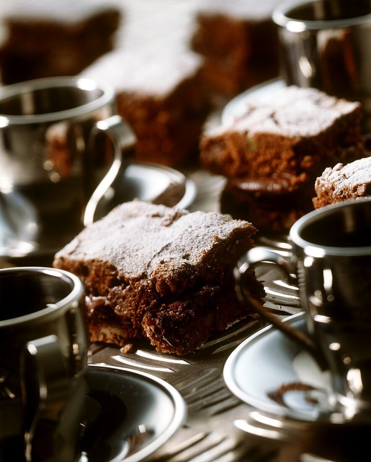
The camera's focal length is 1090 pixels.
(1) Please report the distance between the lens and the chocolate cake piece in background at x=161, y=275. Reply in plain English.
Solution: Depth: 0.369 m.
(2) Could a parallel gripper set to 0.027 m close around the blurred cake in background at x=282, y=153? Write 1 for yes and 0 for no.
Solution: 0
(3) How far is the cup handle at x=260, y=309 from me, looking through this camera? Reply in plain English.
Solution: Depth: 0.323 m.
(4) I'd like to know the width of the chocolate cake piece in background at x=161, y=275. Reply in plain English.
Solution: About 0.051 m, judging by the image.
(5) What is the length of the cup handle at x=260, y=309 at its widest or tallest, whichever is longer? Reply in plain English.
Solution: About 0.041 m, I think.
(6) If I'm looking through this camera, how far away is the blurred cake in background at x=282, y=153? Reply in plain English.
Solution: Depth: 0.437 m.
